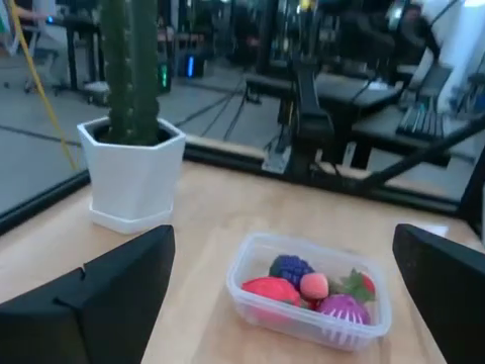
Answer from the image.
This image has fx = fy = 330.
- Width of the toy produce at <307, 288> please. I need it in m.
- 0.031 m
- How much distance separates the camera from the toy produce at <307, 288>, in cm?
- 36.2 cm
